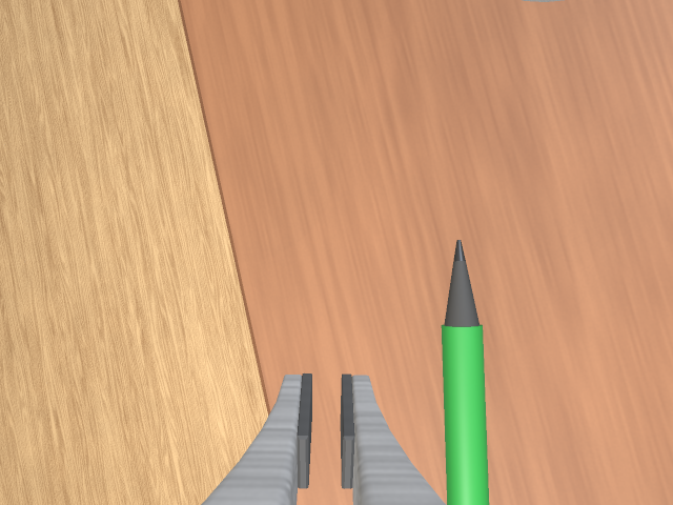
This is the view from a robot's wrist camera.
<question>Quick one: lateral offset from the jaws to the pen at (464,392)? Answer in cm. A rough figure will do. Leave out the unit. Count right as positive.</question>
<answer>3</answer>
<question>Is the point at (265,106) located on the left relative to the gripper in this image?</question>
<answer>Yep</answer>
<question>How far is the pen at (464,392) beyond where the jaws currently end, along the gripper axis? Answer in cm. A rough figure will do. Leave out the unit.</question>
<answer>4</answer>
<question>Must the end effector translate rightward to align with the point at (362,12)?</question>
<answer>Yep</answer>
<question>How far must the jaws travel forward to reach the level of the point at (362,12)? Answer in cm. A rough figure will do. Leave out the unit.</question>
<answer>10</answer>
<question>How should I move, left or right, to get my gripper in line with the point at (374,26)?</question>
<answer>right</answer>
